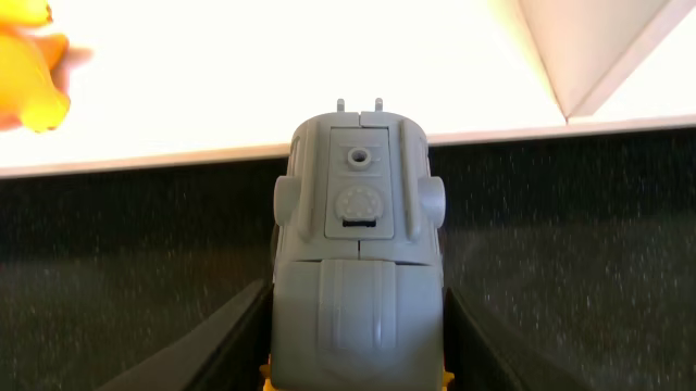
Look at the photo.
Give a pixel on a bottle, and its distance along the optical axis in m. I don't see any bottle in this image.
